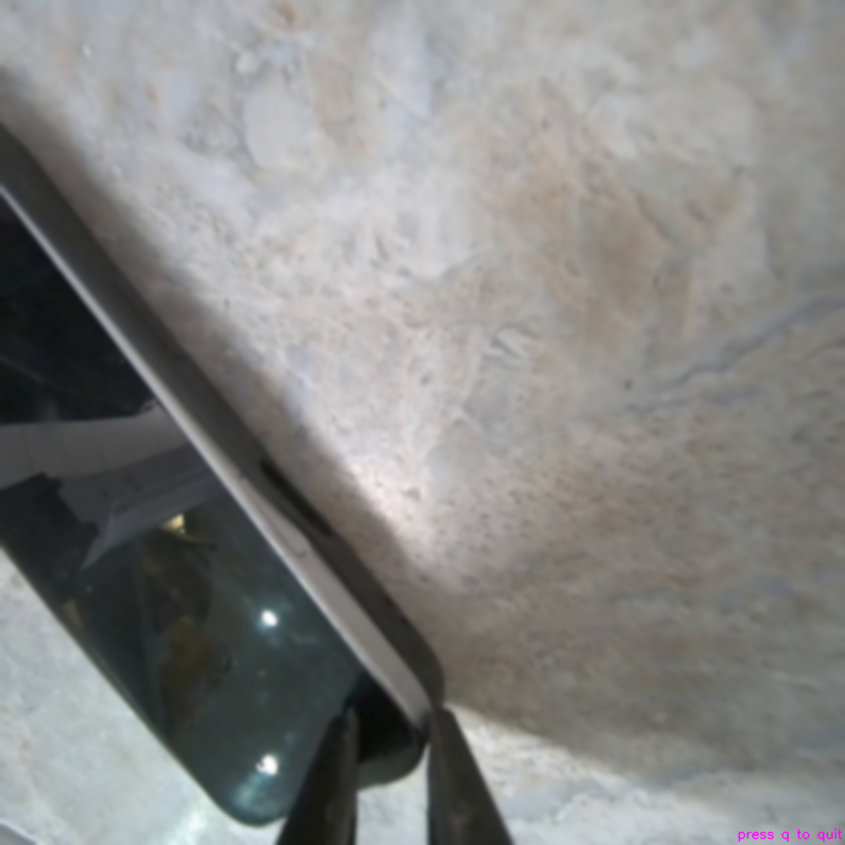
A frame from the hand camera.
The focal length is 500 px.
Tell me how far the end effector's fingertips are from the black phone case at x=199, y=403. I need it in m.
0.07
